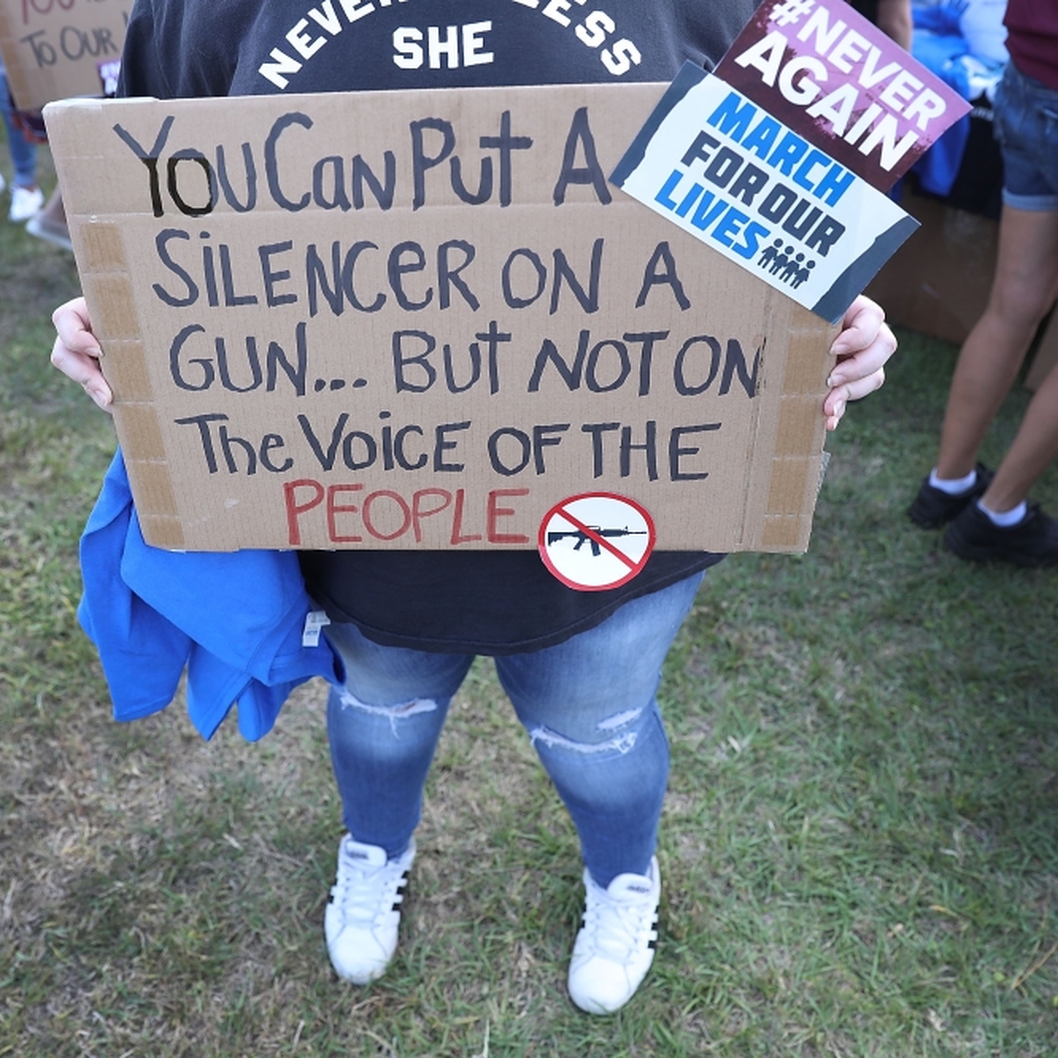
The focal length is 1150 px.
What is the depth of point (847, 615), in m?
2.036
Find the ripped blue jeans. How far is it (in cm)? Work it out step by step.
Pixel: (553, 710)
Edges: (331, 739), (661, 723)
Size in the image = √((661 − 331)² + (739 − 723)²) = 330 px
Physical size ≈ 36.2 cm
Distance from the camera = focal length × physical size / size in the image = 1150 × 36.2 / 330 = 126.2 cm
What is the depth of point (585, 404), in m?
0.944
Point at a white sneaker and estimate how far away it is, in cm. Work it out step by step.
Pixel: (615, 941)
Edges: (591, 1012), (650, 861)
Size in the image = √((650 − 591)² + (1012 − 861)²) = 162 px
Physical size ≈ 20.7 cm
Distance from the camera = focal length × physical size / size in the image = 1150 × 20.7 / 162 = 146.9 cm
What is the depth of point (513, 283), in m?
0.898
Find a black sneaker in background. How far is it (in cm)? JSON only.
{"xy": [1012, 539], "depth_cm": 209.3}
